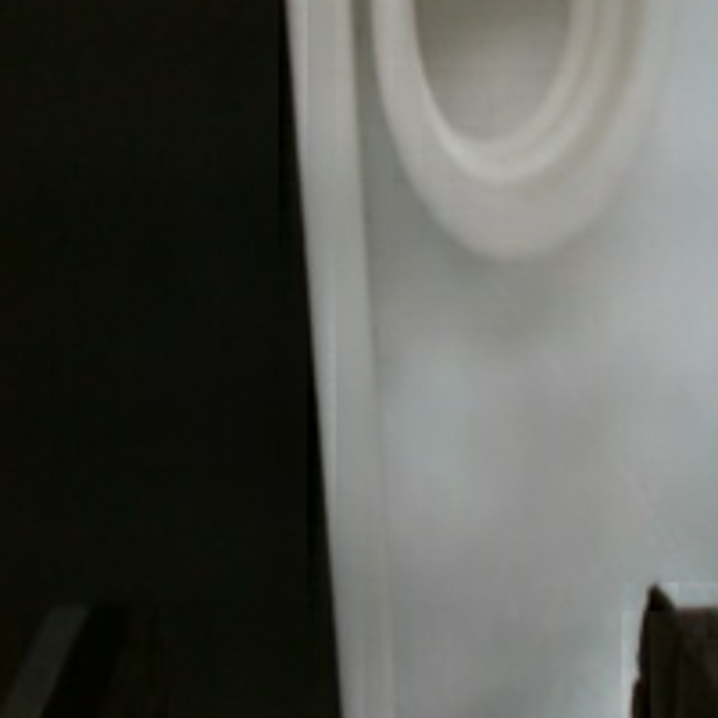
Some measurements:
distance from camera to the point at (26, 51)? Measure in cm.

8.8 centimetres

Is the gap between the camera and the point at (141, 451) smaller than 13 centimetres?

Yes

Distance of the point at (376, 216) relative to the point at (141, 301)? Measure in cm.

4.0 centimetres

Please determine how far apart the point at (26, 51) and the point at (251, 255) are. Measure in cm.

3.8 centimetres

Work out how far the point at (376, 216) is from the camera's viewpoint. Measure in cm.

9.1 centimetres

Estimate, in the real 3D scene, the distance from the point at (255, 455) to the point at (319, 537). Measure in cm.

1.4 centimetres

